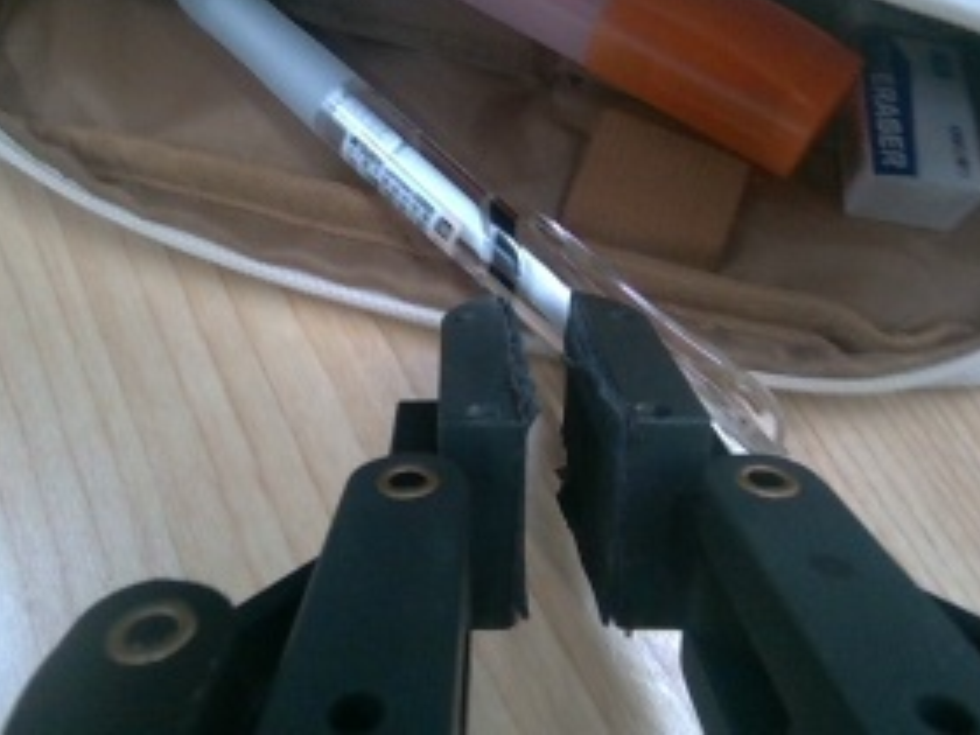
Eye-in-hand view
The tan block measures 27 millimeters across.
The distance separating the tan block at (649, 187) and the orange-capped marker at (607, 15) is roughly 29 millimeters.
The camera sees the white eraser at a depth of 122 millimeters.
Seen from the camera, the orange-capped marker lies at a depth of 126 millimeters.
